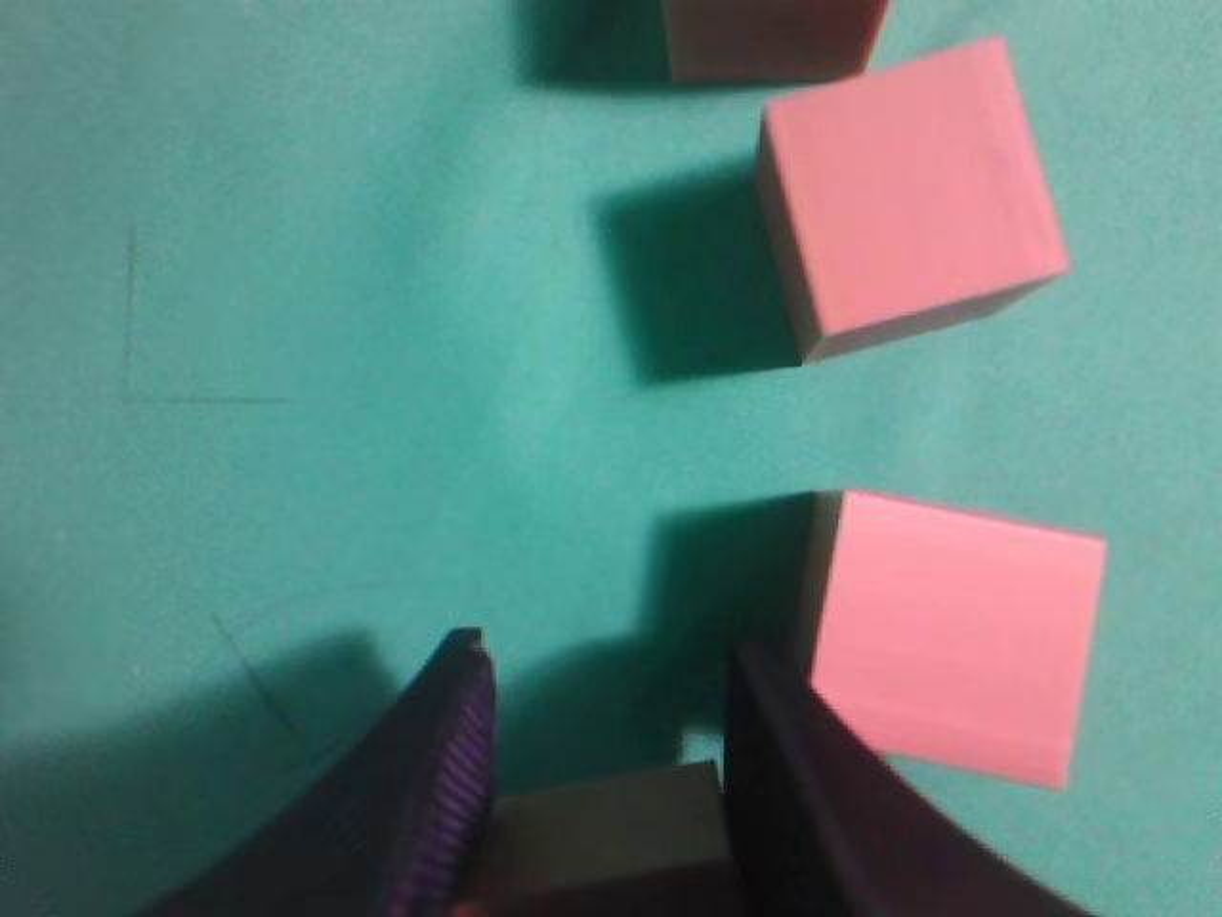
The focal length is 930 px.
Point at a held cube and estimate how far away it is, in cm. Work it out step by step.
Position in the image: (610, 845)
Opposite edges: (487, 838), (726, 838)
Size in pixels = 726 - 487 = 239 px
Real size: about 2.8 cm
Depth = focal length * real size / size in pixels = 930 * 2.8 / 239 = 10.9 cm
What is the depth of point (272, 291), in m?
0.152
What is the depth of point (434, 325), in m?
0.149
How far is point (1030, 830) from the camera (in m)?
0.136
